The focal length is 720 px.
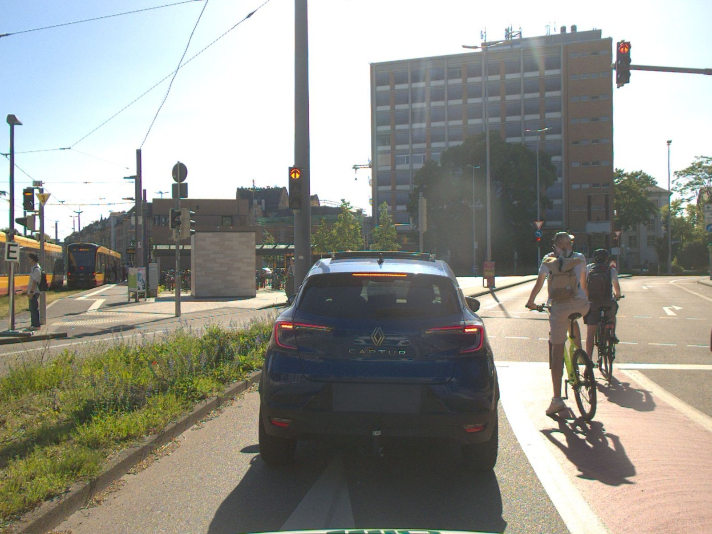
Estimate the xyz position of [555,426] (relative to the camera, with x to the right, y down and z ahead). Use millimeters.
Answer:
(1951, 1490, 7085)

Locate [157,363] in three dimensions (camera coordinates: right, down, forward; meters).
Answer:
(-2.23, 1.04, 8.05)

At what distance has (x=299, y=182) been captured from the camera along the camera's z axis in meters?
14.1

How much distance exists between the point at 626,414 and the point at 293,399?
413cm

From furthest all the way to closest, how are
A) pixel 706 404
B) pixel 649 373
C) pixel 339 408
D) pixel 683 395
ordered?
1. pixel 649 373
2. pixel 683 395
3. pixel 706 404
4. pixel 339 408

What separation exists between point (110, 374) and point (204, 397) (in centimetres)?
108

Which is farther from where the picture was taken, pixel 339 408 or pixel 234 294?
pixel 234 294

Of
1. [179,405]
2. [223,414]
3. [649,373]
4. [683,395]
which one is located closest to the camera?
[179,405]

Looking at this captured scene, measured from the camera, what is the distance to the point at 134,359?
8.79 meters

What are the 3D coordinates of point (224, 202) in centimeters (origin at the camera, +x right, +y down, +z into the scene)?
(-1284, -601, 6954)

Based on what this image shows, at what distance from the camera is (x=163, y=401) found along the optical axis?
22.2 feet

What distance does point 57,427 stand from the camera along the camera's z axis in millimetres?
5854

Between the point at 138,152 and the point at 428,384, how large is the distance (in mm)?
34347

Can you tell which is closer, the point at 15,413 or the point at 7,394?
the point at 15,413

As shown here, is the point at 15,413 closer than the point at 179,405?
Yes

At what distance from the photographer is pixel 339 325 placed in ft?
16.3

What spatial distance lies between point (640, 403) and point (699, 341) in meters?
7.34

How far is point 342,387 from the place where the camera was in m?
4.94

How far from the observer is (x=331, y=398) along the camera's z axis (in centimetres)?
498

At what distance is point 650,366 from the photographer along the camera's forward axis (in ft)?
36.2

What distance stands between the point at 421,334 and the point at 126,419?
274 cm

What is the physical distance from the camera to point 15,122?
15.8m

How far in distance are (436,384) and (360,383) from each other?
20.3 inches
